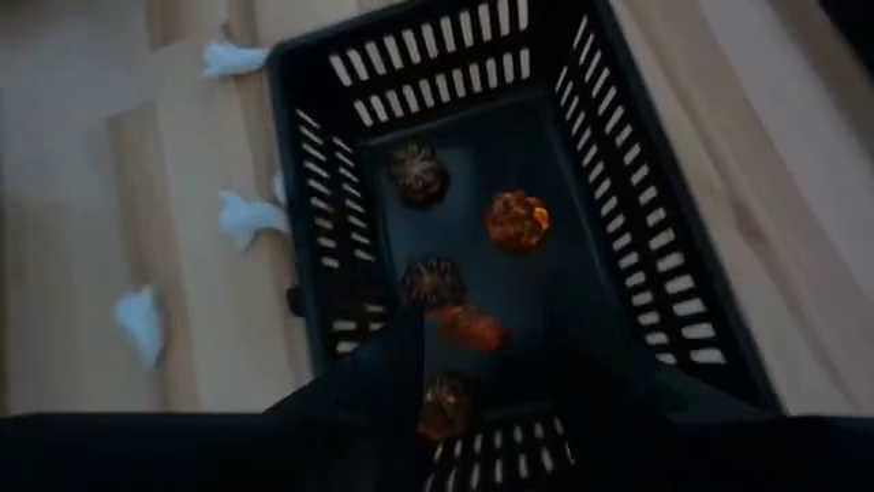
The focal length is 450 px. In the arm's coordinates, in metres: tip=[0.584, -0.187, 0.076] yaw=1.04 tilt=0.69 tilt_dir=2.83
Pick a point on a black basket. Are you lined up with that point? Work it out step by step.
Black basket: pixel (642, 205)
Spot straight below the gripper: (495, 346)
Gap right in the image ~ 0.049 m
Gap up in the image ~ 0.039 m
Image right, in the arm's axes = (cos(yaw), sin(yaw)) = (cos(1.04), sin(1.04)) = (0.506, 0.862)
Image up, in the arm's axes = (-sin(yaw), cos(yaw)) = (-0.862, 0.506)
Move = gap right * image right + gap up * image up = 0.049 * (0.506, 0.862) + 0.039 * (-0.862, 0.506) = (-0.009, 0.062) m
Goal = tip + move = (0.584, -0.187) + (-0.009, 0.062) = (0.575, -0.125) m
Length of the move = sqrt((-0.009)**2 + 0.062**2) = 0.063 m
Lined up (within 0.02 m)? 0.063 >= 0.02, so no
